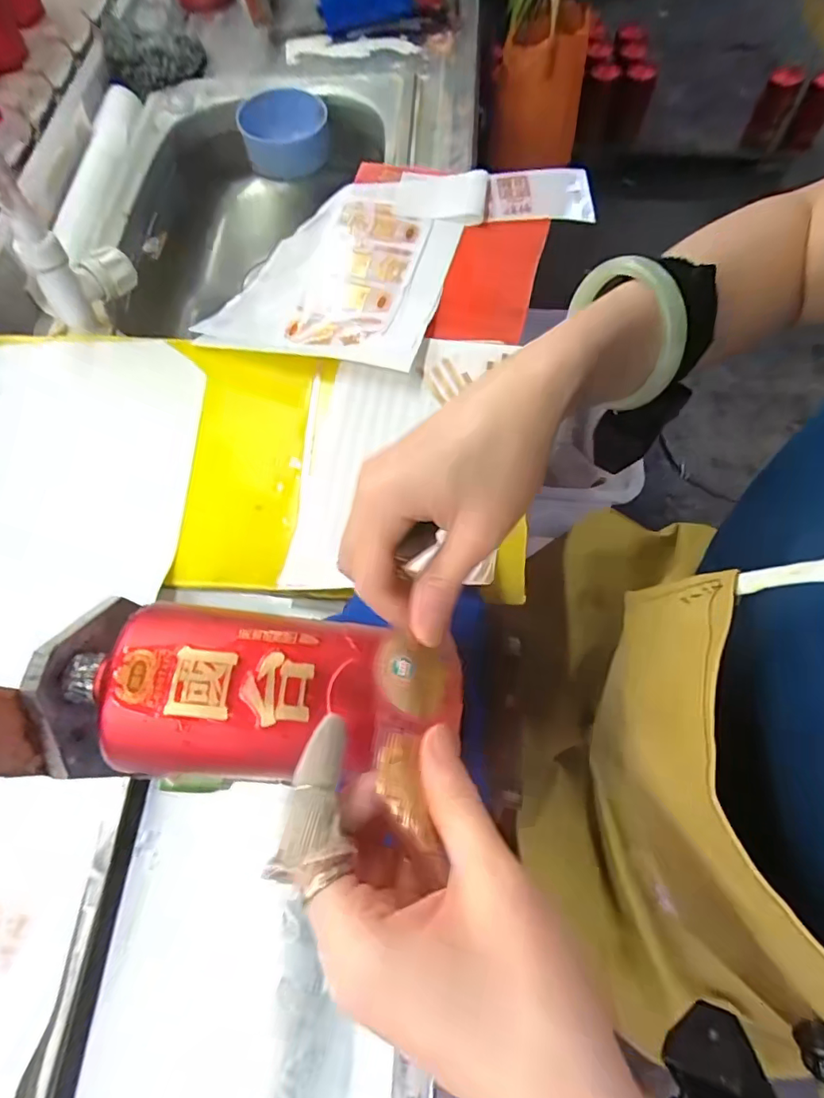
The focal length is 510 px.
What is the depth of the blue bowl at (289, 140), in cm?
65.7
